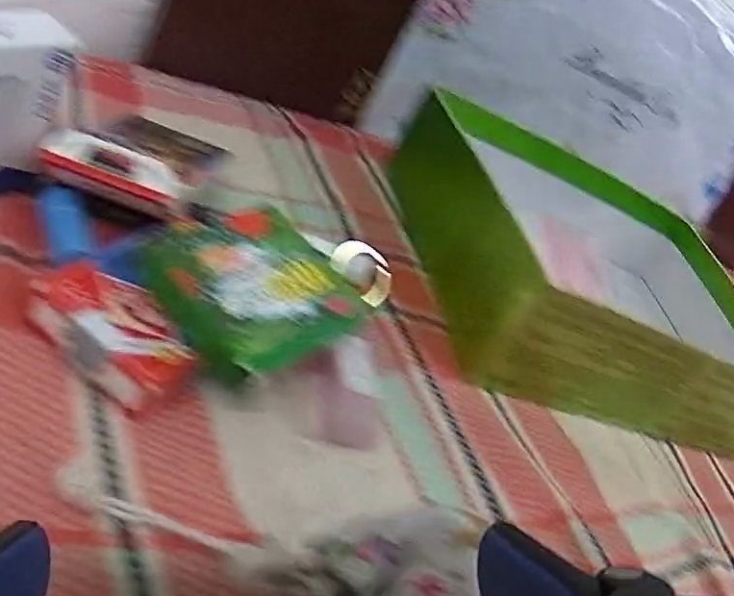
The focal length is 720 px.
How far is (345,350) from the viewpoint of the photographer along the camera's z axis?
277mm

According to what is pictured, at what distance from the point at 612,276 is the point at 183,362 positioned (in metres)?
0.400

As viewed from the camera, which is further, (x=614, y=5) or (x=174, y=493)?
(x=614, y=5)

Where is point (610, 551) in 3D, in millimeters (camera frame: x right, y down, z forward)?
(109, 107, 288)

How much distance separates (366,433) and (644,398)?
0.590 ft

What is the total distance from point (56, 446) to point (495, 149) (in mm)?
362

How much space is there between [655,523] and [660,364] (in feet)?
0.256

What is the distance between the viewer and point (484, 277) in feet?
1.103

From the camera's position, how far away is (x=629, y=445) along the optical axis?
1.197 ft

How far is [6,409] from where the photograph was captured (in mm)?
191

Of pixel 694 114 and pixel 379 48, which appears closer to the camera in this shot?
pixel 379 48

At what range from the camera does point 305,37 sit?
46.1cm

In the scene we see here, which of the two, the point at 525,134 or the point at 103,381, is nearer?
the point at 103,381

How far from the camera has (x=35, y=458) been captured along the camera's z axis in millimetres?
185

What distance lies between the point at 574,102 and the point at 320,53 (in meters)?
0.227

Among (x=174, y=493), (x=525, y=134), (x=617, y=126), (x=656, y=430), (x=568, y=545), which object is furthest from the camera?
(x=617, y=126)

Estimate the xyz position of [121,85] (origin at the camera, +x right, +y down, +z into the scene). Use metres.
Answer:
(-0.140, -0.128, 0.393)

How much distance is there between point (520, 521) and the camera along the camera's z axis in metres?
0.270

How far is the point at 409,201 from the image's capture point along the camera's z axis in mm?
426

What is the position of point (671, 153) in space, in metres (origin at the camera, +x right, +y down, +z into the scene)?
(0.301, -0.145, 0.653)

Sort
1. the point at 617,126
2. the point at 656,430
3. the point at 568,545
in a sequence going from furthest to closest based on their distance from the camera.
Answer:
the point at 617,126, the point at 656,430, the point at 568,545

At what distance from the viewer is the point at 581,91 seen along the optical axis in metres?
0.567

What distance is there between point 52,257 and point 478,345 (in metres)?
0.188
